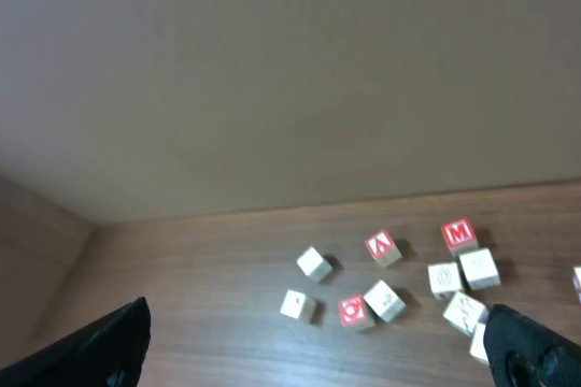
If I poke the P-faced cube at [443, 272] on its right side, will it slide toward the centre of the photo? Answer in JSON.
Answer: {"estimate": "yes"}
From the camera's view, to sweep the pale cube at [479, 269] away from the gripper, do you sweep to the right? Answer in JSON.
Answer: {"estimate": "yes"}
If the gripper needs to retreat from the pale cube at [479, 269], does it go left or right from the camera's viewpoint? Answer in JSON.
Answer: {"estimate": "left"}
